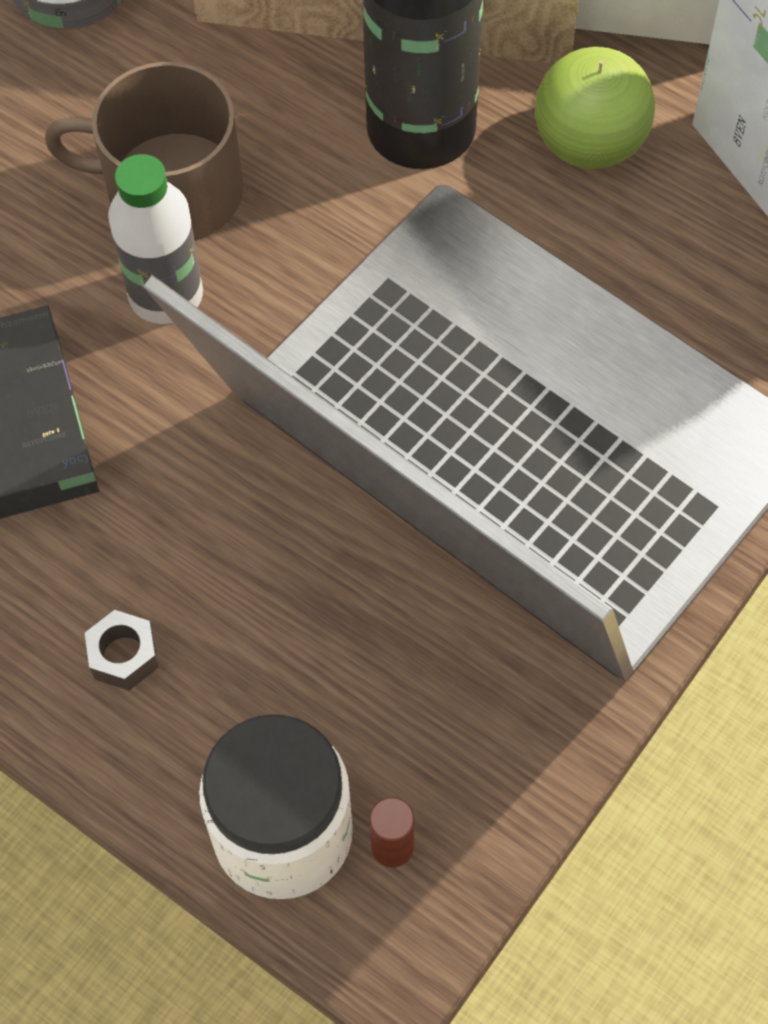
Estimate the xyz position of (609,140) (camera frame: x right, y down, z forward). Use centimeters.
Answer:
(14.7, -24.3, 121.6)

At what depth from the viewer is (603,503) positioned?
1142 millimetres

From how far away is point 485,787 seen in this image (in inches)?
42.32

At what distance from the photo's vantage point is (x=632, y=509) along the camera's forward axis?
3.736 feet

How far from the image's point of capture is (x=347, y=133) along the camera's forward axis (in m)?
1.28

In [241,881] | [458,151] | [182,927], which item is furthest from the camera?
[182,927]

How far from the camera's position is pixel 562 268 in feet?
4.00

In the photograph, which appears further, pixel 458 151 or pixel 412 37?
pixel 458 151

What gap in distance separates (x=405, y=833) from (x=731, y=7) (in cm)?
55.3

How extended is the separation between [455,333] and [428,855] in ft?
1.11

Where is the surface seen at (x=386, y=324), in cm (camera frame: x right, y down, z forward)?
(0.2, -12.1, 119.9)

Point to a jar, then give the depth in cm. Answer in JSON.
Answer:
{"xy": [277, 806], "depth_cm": 97.0}

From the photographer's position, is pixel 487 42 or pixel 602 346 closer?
pixel 602 346

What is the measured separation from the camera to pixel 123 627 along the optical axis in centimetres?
110.4

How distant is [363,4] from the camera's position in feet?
3.82

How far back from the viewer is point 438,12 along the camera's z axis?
1130 millimetres

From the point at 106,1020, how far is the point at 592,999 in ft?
1.45

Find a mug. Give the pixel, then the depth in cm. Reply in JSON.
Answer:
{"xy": [166, 130], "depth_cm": 127.5}

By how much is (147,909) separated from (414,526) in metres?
0.73
